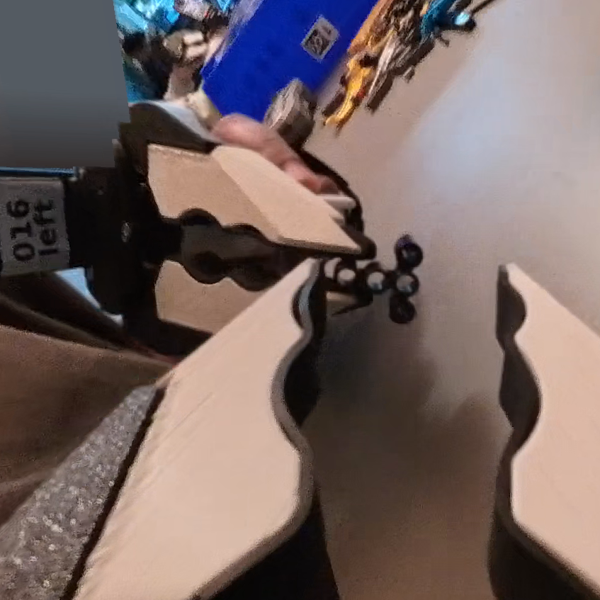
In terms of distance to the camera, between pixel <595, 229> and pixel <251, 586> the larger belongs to pixel <595, 229>.
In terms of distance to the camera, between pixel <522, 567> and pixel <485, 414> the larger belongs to pixel <485, 414>.
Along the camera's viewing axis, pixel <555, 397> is 8 cm out.
